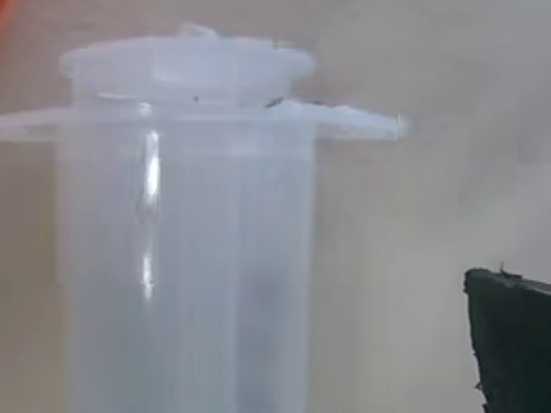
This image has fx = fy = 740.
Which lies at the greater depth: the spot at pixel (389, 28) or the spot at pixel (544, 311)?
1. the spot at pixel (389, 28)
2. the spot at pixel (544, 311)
1
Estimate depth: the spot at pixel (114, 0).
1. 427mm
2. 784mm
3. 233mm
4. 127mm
4
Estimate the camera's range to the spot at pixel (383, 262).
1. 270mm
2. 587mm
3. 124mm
3
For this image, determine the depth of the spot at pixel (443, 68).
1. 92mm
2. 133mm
2
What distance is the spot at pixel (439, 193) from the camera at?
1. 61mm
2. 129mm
2
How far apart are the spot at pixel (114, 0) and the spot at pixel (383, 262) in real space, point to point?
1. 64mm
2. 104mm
1
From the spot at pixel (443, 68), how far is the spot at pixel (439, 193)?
22mm
